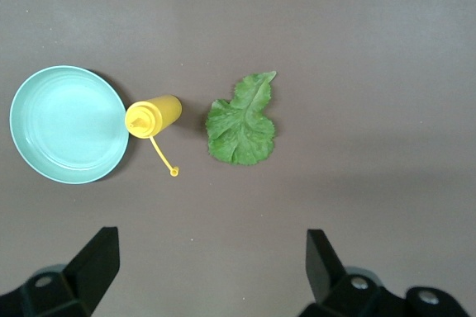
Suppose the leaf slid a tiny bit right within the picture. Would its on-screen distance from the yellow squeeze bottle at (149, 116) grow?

Yes

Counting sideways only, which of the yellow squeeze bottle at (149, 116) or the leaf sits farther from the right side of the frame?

The yellow squeeze bottle

